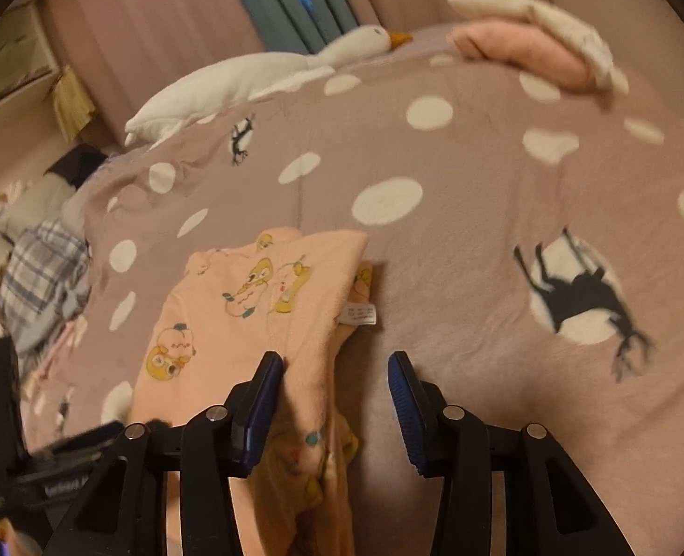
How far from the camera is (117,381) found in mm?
231

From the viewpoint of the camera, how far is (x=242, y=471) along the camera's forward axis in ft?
0.21

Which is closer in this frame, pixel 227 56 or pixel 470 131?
pixel 470 131

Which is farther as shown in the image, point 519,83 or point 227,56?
point 227,56

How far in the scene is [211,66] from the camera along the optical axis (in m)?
0.53

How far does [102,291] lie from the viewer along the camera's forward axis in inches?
16.63

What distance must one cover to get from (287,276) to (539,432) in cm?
14.9

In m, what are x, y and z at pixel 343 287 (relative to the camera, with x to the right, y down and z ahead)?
(0.001, 0.005, 0.144)

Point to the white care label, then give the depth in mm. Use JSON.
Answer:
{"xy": [361, 313], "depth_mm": 160}

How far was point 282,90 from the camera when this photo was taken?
49.5cm

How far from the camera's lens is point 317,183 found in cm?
33.1

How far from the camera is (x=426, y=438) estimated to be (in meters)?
0.07

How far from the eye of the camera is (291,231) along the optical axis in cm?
23.9

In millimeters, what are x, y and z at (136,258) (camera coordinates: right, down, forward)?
(-389, -40, 448)

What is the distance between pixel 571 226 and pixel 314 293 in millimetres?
174

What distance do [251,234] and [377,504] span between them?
0.948ft

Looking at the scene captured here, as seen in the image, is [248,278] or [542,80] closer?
[248,278]

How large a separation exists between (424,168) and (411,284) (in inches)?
5.95
